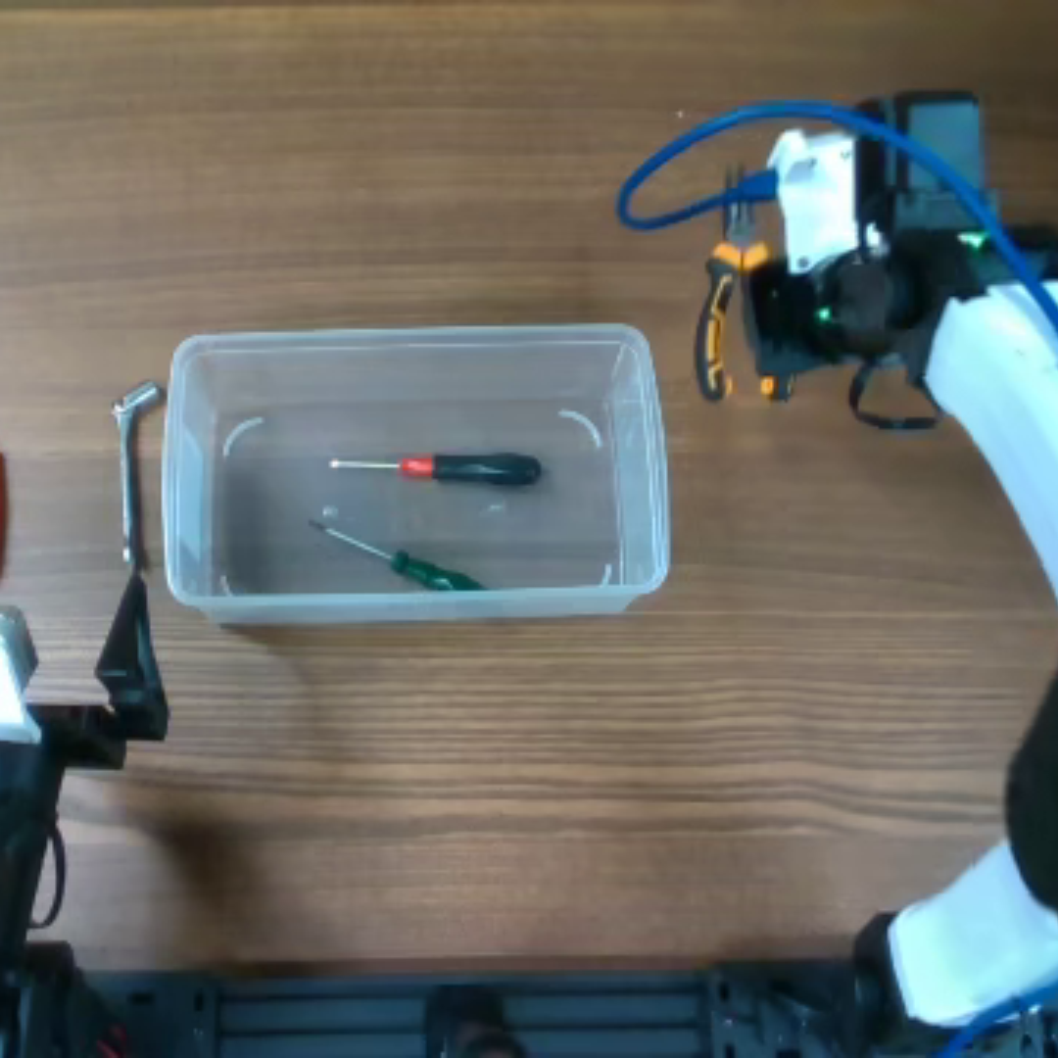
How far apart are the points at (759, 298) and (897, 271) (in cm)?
16.0
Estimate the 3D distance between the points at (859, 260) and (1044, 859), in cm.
34.6
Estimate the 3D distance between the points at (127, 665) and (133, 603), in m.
0.05
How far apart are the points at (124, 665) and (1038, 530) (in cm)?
43.0
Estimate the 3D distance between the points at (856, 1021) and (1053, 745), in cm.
29.1
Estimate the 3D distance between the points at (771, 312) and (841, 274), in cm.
5.6
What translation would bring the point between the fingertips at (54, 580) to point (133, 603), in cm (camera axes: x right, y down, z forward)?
5.1, 1.2, -2.9
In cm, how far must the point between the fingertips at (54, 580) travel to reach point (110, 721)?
9.0
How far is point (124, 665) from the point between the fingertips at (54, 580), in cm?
9.6
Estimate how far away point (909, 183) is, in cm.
64.6
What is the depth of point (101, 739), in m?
0.69
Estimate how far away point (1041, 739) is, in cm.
49.0
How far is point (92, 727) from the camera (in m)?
0.68
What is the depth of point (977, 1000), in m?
0.63
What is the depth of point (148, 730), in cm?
73.0
